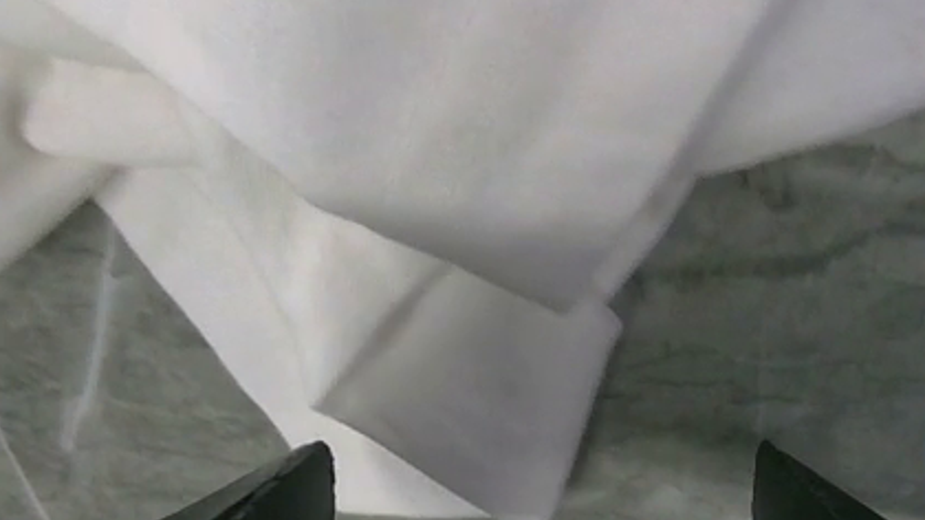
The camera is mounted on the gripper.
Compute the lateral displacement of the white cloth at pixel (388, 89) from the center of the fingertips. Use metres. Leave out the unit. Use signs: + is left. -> 0.012
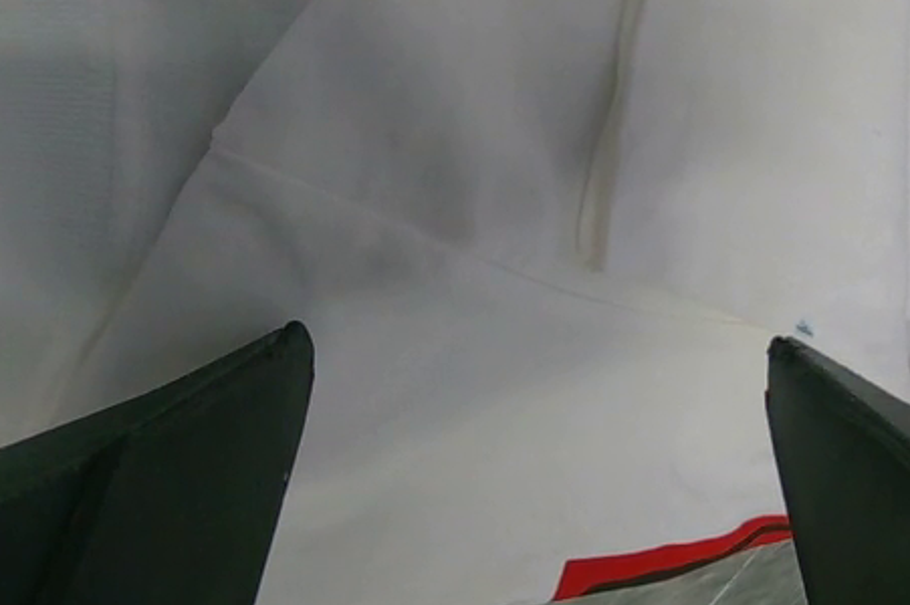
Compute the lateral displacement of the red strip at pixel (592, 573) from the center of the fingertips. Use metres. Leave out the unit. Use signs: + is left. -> -0.015
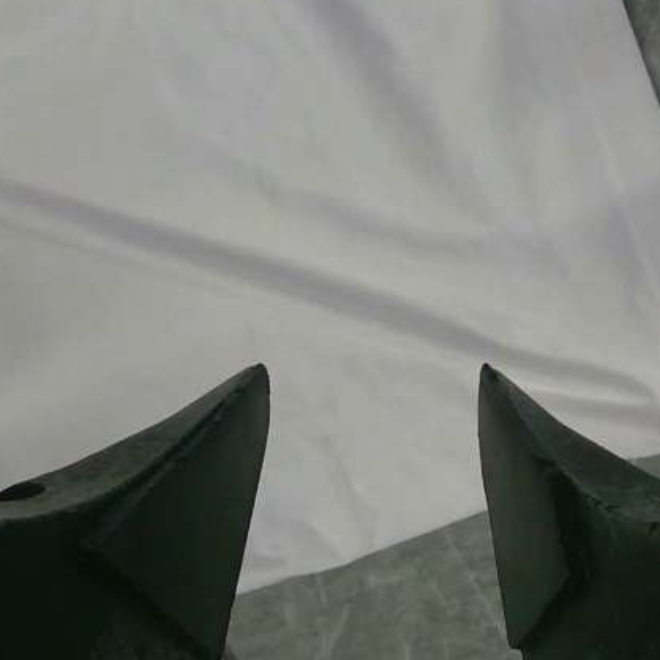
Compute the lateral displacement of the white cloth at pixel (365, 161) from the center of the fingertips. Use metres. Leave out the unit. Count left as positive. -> 0.009
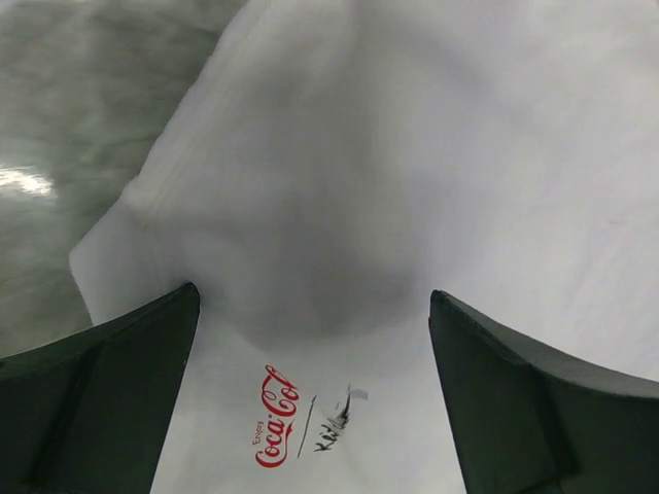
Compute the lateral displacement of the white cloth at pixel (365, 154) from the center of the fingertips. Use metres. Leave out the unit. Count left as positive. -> -0.019
